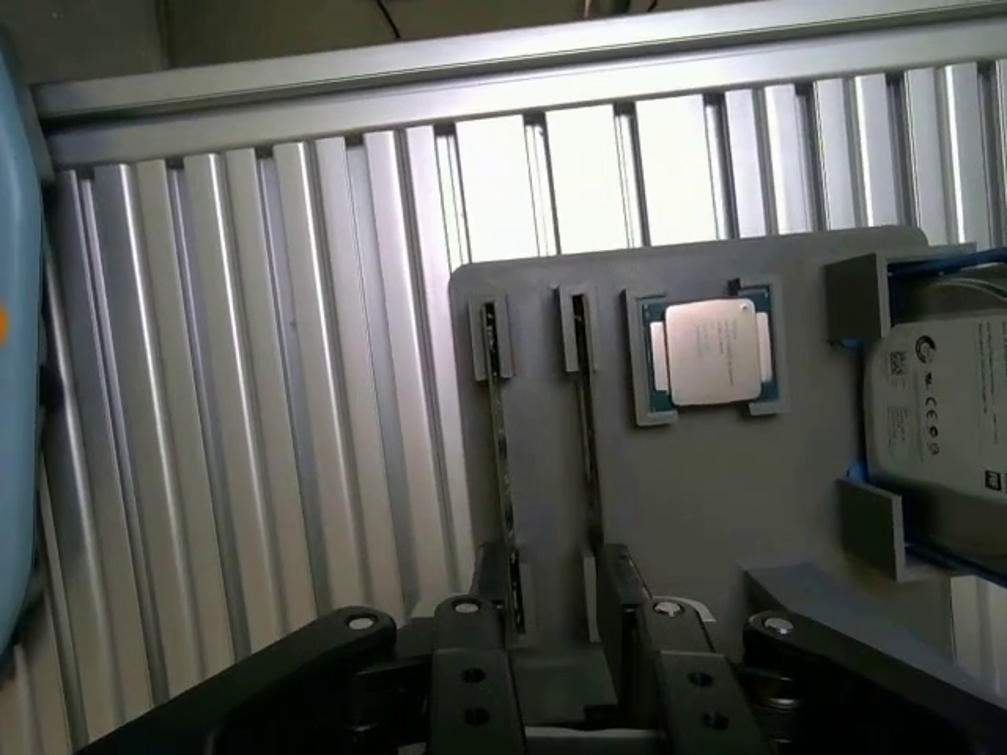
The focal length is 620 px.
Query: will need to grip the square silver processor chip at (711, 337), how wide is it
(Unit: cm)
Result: 3.8
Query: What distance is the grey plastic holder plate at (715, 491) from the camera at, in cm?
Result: 26.9
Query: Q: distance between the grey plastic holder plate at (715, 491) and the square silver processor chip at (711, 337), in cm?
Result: 6.8
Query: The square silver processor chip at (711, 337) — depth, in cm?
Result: 25.3
